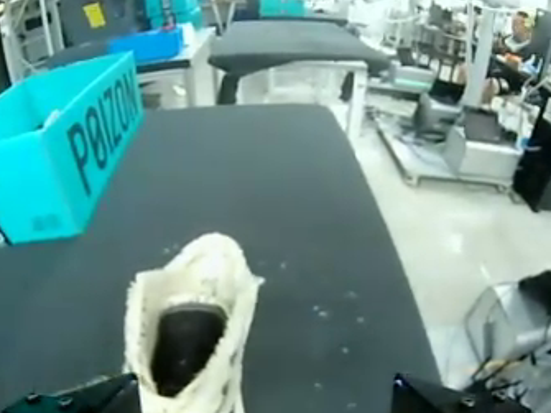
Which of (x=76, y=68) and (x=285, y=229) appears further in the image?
(x=76, y=68)

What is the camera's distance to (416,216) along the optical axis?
5.352ft

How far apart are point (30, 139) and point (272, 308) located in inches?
12.83

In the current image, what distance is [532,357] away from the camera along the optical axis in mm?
680

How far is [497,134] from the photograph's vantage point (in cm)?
171.5

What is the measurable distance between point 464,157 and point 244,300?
6.218ft

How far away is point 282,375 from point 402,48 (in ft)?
11.739

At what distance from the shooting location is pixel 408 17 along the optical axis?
3285 mm

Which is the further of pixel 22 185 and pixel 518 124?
pixel 518 124

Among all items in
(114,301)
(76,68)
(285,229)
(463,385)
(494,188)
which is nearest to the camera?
(114,301)

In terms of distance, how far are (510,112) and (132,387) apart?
287.4cm

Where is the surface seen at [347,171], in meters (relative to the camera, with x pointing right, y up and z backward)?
(0.112, 0.055, -0.531)

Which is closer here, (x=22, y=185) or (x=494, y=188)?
(x=22, y=185)

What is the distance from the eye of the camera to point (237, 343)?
196mm

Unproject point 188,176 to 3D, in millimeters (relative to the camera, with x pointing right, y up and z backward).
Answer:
(-130, 47, -513)

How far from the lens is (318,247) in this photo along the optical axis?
394 mm

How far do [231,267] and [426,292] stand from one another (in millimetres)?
1180

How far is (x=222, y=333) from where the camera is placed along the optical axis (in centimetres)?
22.9

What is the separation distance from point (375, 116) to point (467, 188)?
2.956ft

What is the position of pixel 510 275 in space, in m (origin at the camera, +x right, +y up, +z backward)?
(1.098, -0.276, -1.330)

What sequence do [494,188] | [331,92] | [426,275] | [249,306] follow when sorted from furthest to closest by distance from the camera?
[331,92]
[494,188]
[426,275]
[249,306]

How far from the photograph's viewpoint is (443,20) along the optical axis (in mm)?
3080

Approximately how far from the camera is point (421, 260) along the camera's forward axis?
1394mm
